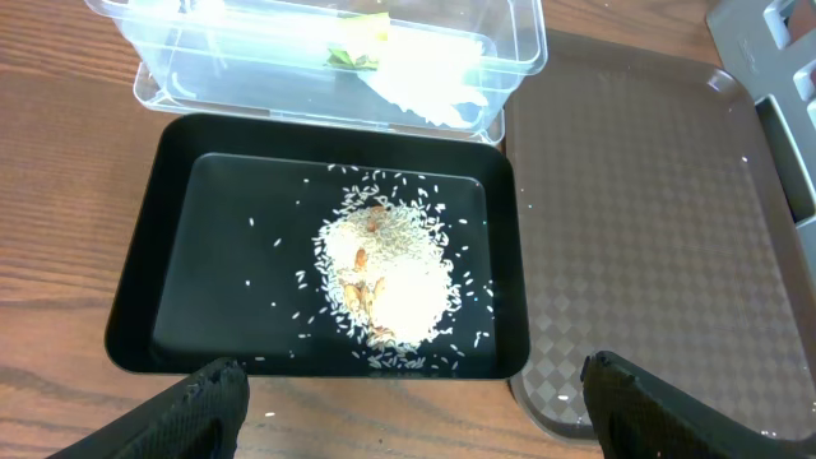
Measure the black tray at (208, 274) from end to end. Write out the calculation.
Real size ~ 27.5 cm
Endpoints: (131, 242), (519, 252)
Size in the image = sqrt((519 - 131)**2 + (252 - 242)**2) = 388 px
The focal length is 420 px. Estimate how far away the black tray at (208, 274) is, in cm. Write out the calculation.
Distance from the camera = focal length * real size / size in the image = 420 * 27.5 / 388 = 29.8 cm
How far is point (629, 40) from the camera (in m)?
0.489
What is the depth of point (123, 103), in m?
0.347
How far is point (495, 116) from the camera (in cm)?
37.2
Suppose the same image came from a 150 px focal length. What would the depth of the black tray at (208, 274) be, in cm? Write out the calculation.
Distance from the camera = focal length * real size / size in the image = 150 * 27.5 / 388 = 10.6 cm
